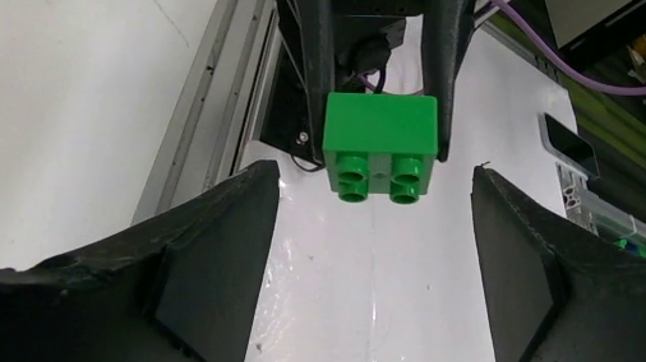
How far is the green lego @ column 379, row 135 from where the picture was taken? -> 14.1 cm
